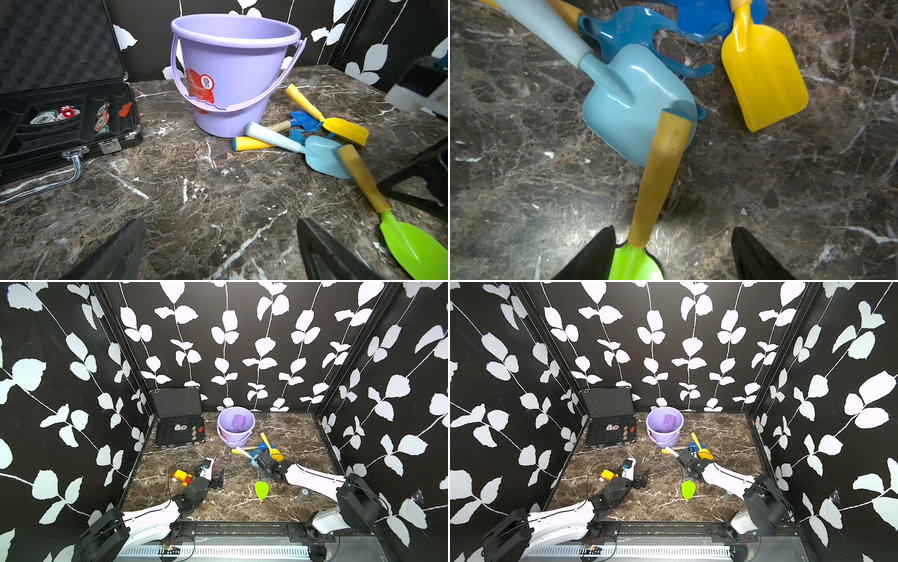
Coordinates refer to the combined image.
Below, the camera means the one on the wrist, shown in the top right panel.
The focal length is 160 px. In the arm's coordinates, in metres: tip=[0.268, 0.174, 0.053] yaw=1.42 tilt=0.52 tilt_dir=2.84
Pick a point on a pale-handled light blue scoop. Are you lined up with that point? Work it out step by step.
Pale-handled light blue scoop: pixel (634, 101)
Spot straight below the gripper: (668, 207)
Gap right in the image ~ -0.029 m
Gap up in the image ~ 0.086 m
Image right, in the arm's axes = (cos(yaw), sin(yaw)) = (cos(1.42), sin(1.42)) = (0.150, 0.989)
Image up, in the arm's axes = (-sin(yaw), cos(yaw)) = (-0.989, 0.150)
Move = gap right * image right + gap up * image up = -0.029 * (0.150, 0.989) + 0.086 * (-0.989, 0.150) = (-0.089, -0.016) m
Goal = tip + move = (0.268, 0.174) + (-0.089, -0.016) = (0.179, 0.158) m
Distance to move = sqrt((-0.089)**2 + (-0.016)**2) = 0.090 m
Lined up (within 0.02 m)? 0.090 >= 0.02, so no
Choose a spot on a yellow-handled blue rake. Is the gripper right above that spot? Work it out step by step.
Yellow-handled blue rake: pixel (634, 31)
Spot straight below the gripper: (668, 207)
Gap right in the image ~ -0.030 m
Gap up in the image ~ 0.141 m
Image right, in the arm's axes = (cos(yaw), sin(yaw)) = (cos(1.42), sin(1.42)) = (0.150, 0.989)
Image up, in the arm's axes = (-sin(yaw), cos(yaw)) = (-0.989, 0.150)
Move = gap right * image right + gap up * image up = -0.030 * (0.150, 0.989) + 0.141 * (-0.989, 0.150) = (-0.144, -0.009) m
Goal = tip + move = (0.268, 0.174) + (-0.144, -0.009) = (0.124, 0.165) m
Distance to move = sqrt((-0.144)**2 + (-0.009)**2) = 0.144 m
Lined up (within 0.02 m)? 0.144 >= 0.02, so no
